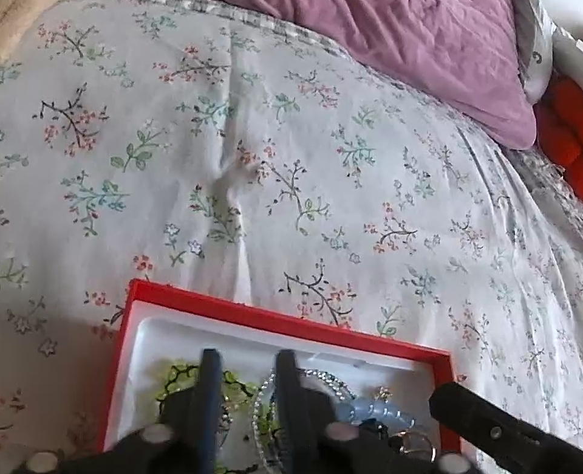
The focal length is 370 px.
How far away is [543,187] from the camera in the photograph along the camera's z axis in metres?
0.587

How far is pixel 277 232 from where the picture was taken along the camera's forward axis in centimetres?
25.6

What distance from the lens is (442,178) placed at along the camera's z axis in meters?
0.369

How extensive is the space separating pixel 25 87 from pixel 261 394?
0.262 meters

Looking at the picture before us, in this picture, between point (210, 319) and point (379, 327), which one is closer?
point (210, 319)

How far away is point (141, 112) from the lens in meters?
0.240

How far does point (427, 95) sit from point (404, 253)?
369mm

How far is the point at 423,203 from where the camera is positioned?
348mm

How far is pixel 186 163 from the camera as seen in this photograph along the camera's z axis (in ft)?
0.818

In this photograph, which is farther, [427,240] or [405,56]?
[405,56]

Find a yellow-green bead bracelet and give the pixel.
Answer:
(174, 375)

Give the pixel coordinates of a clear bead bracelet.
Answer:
(262,420)

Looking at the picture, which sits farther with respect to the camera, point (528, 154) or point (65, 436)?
point (528, 154)

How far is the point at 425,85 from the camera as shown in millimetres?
541

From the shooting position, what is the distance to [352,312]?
246 millimetres

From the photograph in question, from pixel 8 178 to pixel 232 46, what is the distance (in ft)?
0.734

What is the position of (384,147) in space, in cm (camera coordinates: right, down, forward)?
(8.7, -8.4, 33.6)

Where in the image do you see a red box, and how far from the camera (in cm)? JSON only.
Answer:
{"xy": [283, 318], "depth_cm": 15.9}

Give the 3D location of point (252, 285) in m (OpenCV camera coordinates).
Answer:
(-0.023, 0.029, 0.221)

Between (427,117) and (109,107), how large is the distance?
0.354 metres

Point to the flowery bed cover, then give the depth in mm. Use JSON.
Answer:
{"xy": [201, 158], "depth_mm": 253}
